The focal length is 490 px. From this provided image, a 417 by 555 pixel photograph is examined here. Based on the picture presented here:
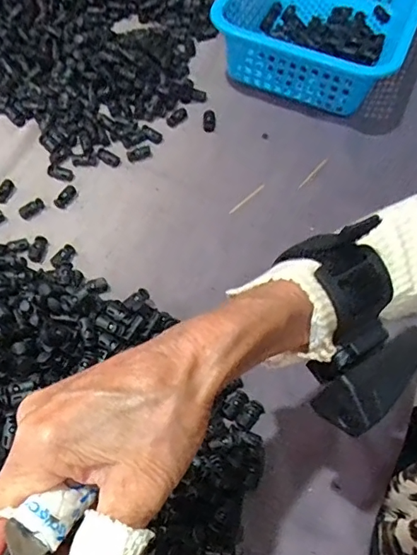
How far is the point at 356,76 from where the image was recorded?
0.604 m

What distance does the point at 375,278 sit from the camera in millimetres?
255

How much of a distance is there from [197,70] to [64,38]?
17.0cm

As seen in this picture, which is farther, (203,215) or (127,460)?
(203,215)

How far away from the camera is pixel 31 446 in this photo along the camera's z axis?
175 millimetres

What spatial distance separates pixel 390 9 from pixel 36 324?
682 mm

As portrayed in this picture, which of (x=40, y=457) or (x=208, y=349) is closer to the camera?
(x=40, y=457)

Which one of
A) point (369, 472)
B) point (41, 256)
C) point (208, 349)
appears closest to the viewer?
point (208, 349)

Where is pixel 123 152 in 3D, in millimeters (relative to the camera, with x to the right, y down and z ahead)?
(-99, -140, 594)

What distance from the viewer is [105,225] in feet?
1.738

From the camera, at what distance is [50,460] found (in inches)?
6.82

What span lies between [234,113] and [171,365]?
51.3cm

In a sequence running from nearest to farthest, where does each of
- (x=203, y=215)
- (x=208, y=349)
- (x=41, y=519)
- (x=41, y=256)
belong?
(x=41, y=519)
(x=208, y=349)
(x=41, y=256)
(x=203, y=215)

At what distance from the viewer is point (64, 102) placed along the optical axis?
625 millimetres

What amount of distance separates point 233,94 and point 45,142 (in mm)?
249

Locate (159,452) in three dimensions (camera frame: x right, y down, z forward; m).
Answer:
(-0.018, 0.066, 0.178)

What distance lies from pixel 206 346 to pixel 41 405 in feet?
0.237

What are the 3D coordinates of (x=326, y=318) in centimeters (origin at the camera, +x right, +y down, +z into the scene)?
(5.5, 2.1, 24.0)

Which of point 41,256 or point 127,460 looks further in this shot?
point 41,256

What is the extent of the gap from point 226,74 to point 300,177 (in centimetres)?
18.8

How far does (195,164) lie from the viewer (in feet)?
1.987

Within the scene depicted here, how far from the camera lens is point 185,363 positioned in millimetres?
203

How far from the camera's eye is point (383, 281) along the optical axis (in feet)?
0.840
